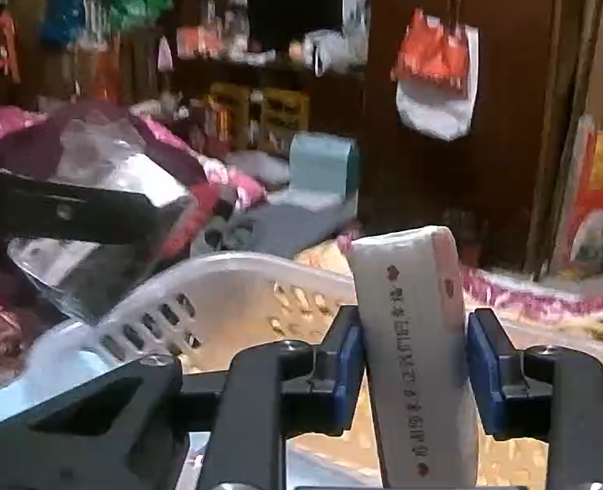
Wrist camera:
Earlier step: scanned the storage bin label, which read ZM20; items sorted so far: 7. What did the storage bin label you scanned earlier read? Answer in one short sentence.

The storage bin label read ZM20.

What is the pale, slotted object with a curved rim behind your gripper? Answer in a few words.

A plastic basket

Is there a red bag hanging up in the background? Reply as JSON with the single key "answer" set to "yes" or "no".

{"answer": "yes"}

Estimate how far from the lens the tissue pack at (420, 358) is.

13 cm

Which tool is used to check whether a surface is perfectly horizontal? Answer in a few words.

A spirit level

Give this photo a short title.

Gripper Holding Tissue Pack in Cluttered Room

